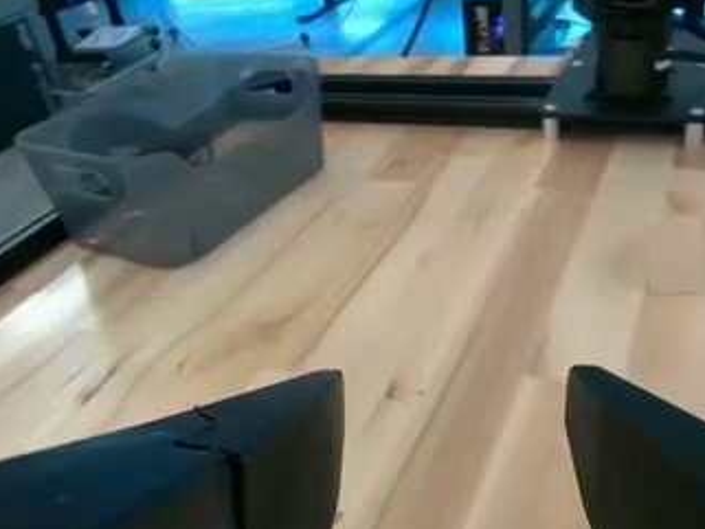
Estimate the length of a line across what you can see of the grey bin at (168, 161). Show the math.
True size ≈ 21.3 cm
Edges: (65, 220), (318, 77)
Apparent size = √((318 − 65)² + (220 − 77)²) = 291 px
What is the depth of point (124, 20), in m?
4.476
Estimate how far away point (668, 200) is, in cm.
46.9
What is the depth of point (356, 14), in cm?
437.6
